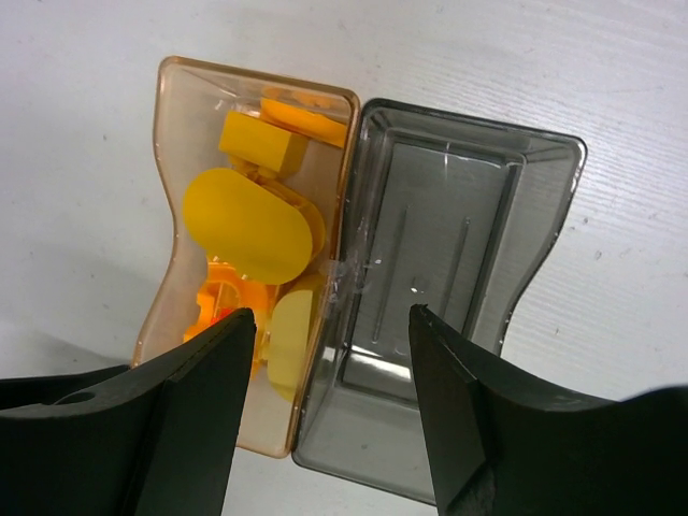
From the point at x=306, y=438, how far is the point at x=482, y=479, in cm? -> Around 14.4 centimetres, point to point.
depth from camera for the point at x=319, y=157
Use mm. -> Around 224 millimetres.
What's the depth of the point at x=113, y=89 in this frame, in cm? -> I'd say 23.4 centimetres.
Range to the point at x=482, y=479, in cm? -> Its depth is about 7.1 centimetres.
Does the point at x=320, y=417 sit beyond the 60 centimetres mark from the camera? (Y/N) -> N
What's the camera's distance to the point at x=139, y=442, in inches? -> About 2.7 inches.
